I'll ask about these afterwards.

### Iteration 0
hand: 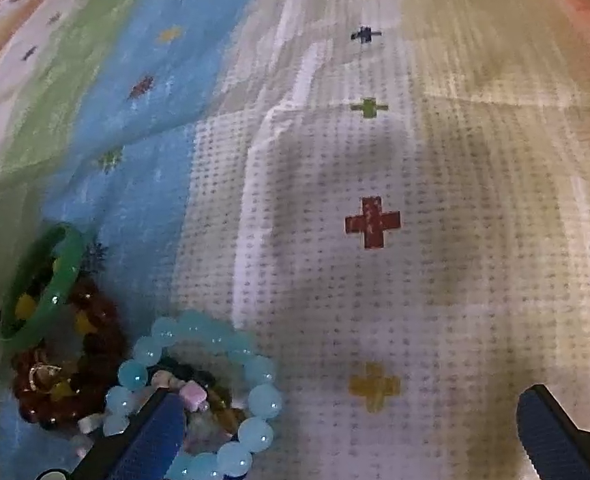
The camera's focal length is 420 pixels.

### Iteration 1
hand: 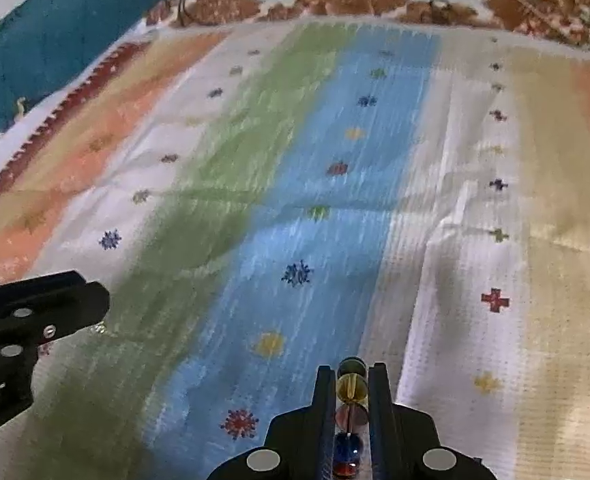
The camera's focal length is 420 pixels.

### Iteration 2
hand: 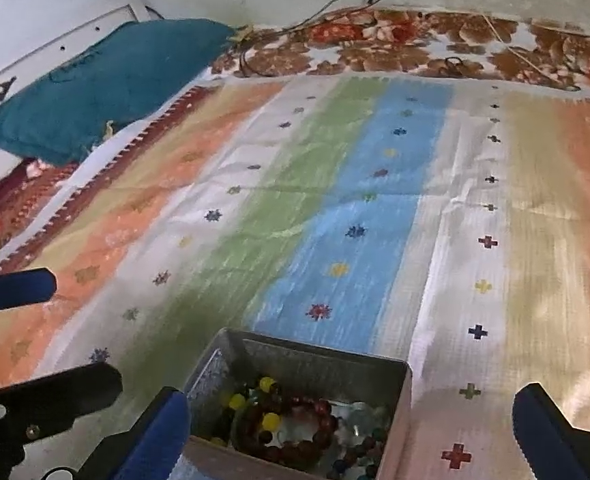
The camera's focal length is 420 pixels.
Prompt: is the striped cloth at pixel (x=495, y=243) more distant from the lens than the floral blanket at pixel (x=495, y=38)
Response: No

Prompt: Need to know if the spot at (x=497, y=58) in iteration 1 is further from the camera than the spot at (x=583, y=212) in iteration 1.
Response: Yes

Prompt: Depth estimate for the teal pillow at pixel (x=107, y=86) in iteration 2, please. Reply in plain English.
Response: Close to 841 millimetres.

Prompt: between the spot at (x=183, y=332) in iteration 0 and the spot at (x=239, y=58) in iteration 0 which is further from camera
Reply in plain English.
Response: It would be the spot at (x=239, y=58) in iteration 0.

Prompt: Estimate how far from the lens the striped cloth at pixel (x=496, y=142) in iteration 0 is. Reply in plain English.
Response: It's 154 millimetres away.

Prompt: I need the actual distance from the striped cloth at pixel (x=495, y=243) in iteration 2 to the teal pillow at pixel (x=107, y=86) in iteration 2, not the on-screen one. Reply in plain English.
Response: Approximately 853 millimetres.

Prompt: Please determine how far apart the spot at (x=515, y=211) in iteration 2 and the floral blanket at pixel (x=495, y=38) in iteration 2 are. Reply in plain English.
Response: 620 millimetres or so.

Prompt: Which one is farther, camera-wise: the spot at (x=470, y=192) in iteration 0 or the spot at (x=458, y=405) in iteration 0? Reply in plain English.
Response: The farther one is the spot at (x=470, y=192) in iteration 0.

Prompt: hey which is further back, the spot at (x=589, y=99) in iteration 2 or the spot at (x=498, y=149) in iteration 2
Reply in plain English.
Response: I'd go with the spot at (x=589, y=99) in iteration 2.

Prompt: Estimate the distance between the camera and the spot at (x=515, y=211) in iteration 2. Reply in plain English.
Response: Looks like 416 millimetres.

